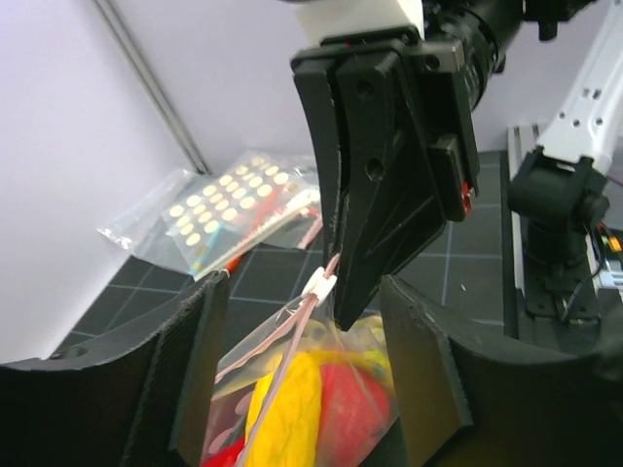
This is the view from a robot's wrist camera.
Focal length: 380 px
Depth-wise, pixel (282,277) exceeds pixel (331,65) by 45.3cm.
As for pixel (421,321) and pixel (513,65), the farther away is pixel (513,65).
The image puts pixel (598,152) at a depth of 36.3cm.
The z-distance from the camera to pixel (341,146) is 16.9cm.
